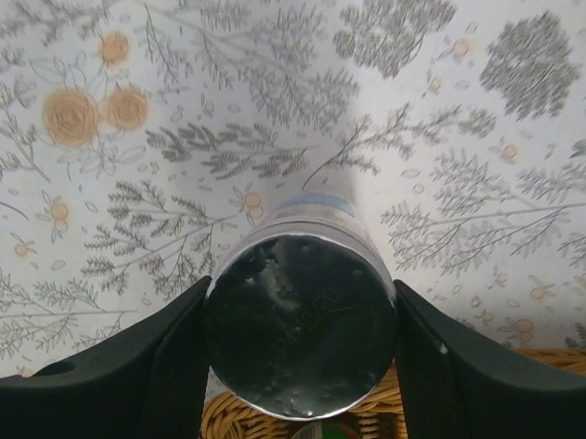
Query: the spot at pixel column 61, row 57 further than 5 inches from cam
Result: Yes
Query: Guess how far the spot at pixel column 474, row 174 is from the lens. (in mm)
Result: About 271 millimeters from the camera.
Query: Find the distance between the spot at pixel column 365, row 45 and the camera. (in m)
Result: Depth: 0.269 meters.
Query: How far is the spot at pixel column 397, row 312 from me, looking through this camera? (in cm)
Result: The depth is 11.6 centimeters.
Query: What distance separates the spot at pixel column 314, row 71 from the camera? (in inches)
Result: 10.8 inches from the camera.
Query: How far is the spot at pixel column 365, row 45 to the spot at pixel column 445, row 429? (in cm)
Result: About 24.3 centimeters, straight-line.
